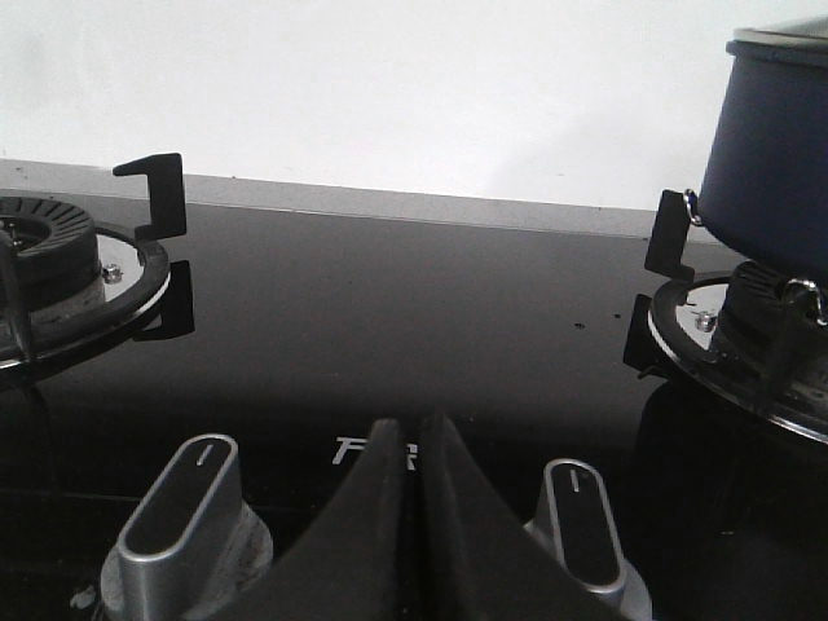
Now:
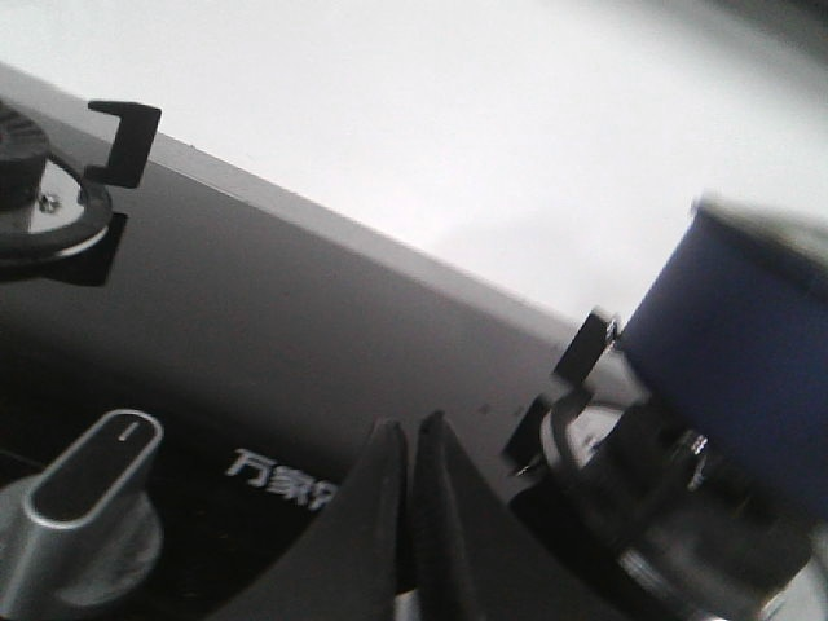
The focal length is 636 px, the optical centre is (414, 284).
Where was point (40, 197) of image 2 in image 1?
[102, 270]
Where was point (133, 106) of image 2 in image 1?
[152, 159]
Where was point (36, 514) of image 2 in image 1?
[133, 553]
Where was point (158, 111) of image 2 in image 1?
[177, 156]
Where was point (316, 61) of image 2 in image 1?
[312, 52]
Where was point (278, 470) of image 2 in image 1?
hidden
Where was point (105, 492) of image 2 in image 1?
[195, 514]
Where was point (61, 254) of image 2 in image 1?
[137, 313]
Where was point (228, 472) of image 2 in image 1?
[334, 462]
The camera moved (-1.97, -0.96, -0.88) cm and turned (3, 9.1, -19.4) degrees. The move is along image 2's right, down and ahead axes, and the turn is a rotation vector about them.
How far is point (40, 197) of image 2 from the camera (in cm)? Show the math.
In image 1: (102, 270)
Lens distortion: small
Without the rotation = (102, 270) rotated by (-3, -9.1, 19.4) degrees = (-12, 173)
Disparity in x = -12 − 40 = -52 px
Pixels from centre = -12 − 414 = -426 px
Depth = (focal length × move right − pixels from centre × move ahead) ÷ disparity = (636 × (-1.97) − (-426) × (-0.88)) ÷ (-52) = (-1252.92 − 374.88) ÷ (-52) = -1627.8 ÷ (-52) = 31.3 cm
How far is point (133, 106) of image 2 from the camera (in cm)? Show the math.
In image 1: (152, 159)
Lens distortion: small
Without the rotation = (152, 159) rotated by (-3, -9.1, 19.4) degrees = (88, 82)
Disparity in x = 88 − 133 = -45 px
Pixels from centre = 88 − 414 = -326 px
Depth = (focal length × move right − pixels from centre × move ahead) ÷ disparity = (636 × (-1.97) − (-326) × (-0.88)) ÷ (-45) = (-1252.92 − 286.88) ÷ (-45) = -1539.8 ÷ (-45) = 34.2 cm
